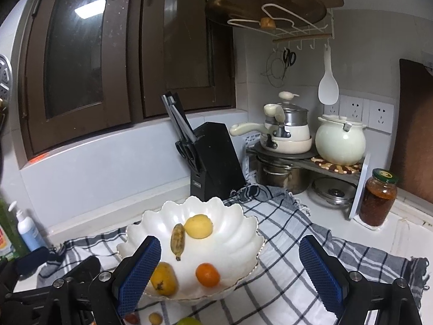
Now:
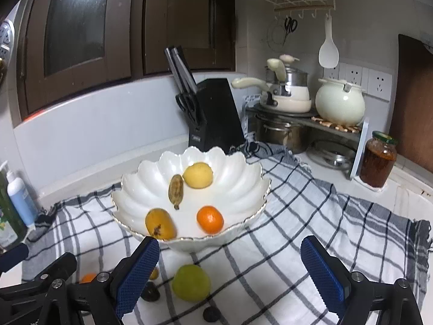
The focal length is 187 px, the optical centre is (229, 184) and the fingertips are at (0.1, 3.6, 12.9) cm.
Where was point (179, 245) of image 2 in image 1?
[179, 301]
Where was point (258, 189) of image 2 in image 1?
[253, 245]
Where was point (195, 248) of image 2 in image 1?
[194, 303]
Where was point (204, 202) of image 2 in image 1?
[203, 255]
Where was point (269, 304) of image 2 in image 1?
out of view
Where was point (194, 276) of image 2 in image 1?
out of view
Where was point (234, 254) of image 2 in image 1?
[228, 305]
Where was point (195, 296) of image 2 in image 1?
out of view
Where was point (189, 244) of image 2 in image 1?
[188, 302]
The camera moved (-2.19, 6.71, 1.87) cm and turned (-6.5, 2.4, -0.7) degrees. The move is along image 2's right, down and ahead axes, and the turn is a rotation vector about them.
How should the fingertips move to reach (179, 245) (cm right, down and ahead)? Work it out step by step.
In image 1: (179, 301)
Lens distortion: too large to triangulate
Estimated depth ~ 21.6 cm
Right of the camera ~ -6.2 cm
Down from the camera ~ 7.5 cm
From the fingertips = (right, down, depth) - fingertips = (-6.2, 7.5, 21.6) - (0.1, 3.6, 12.9) = (-6.3, 3.9, 8.7) cm
If I closed now, would that point be between the fingertips? no
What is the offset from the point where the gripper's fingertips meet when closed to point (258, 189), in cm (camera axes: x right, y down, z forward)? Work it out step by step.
In image 1: (253, 245)
Lens distortion: too large to triangulate
Estimated depth ~ 34.0 cm
Right of the camera = (x - centre x) * depth / focal length = (258 - 229) * 34.0 / 187 = 5.3 cm
Down from the camera = (y - centre y) * depth / focal length = (189 - 184) * 34.0 / 187 = 0.9 cm
From the fingertips = (right, down, depth) - fingertips = (5.3, 0.9, 34.0) - (0.1, 3.6, 12.9) = (5.2, -2.7, 21.1) cm
If I closed now, would that point be between the fingertips? no
